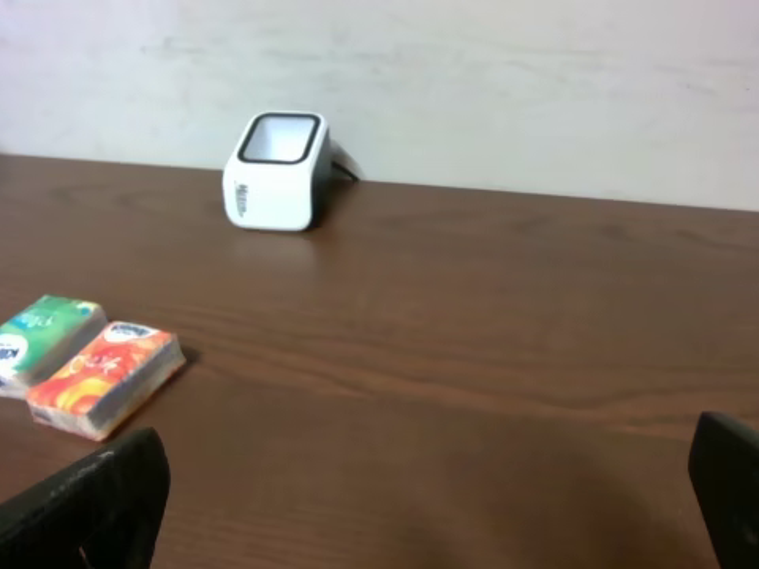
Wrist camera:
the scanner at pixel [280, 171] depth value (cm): 47.7
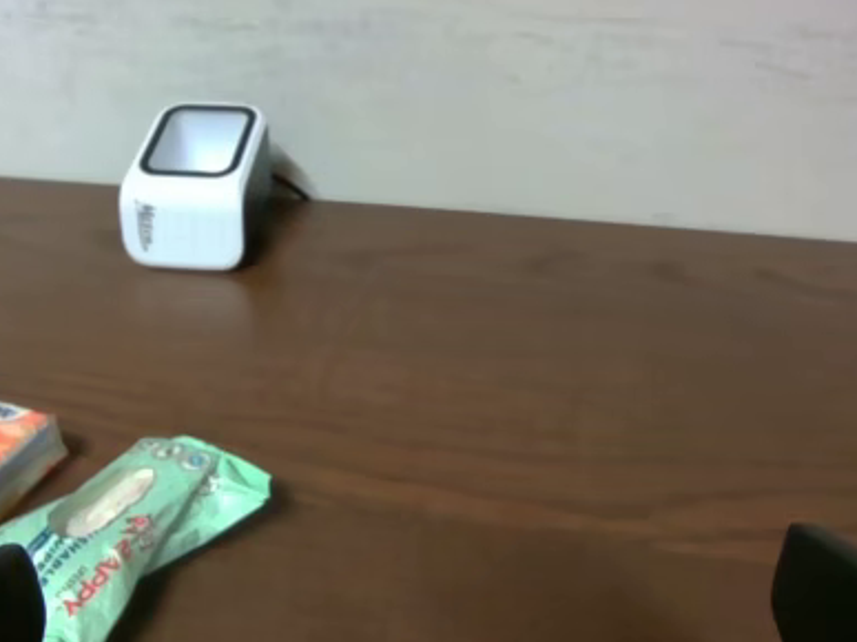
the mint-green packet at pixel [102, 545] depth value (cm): 26.2
